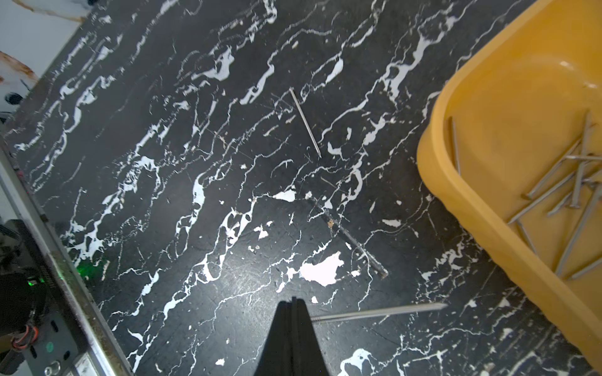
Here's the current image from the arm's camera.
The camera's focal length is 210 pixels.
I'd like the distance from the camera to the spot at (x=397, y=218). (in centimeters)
The depth is 18.8 cm.
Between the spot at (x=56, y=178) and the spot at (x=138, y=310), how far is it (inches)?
Somewhere around 8.2 in.
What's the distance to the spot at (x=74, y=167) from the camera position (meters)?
Depth: 0.278 m.
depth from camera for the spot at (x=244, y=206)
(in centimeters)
22.1 cm from the camera.
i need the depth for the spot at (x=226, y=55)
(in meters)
The depth is 0.249 m.
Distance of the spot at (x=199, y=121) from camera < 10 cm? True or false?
false
